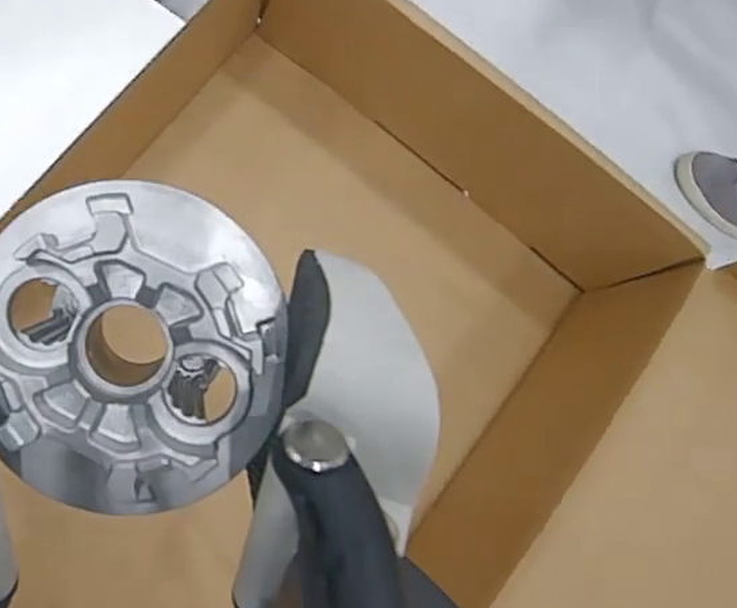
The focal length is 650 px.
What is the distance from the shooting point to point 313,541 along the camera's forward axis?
8.0 centimetres

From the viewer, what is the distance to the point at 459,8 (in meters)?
1.131

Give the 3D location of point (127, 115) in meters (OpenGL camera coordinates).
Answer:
(-0.092, 0.072, -0.239)

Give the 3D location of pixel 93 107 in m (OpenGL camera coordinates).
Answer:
(-0.126, 0.090, -0.281)

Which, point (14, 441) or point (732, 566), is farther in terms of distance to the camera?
point (732, 566)

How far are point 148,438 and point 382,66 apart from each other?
0.826 feet

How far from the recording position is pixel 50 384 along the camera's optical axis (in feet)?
0.319

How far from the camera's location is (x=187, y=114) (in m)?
0.297

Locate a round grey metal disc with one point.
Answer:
(119,349)

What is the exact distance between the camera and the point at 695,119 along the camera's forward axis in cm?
124.2

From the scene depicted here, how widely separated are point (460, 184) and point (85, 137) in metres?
0.196

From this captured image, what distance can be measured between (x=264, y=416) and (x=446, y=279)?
9.62 inches

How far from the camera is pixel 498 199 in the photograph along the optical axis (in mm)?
346

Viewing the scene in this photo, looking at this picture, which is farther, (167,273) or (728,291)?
(728,291)

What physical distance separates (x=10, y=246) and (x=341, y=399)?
2.31 inches

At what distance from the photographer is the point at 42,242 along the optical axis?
3.85 inches

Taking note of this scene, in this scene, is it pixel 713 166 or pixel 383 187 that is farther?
pixel 713 166

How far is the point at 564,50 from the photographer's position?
1.185m
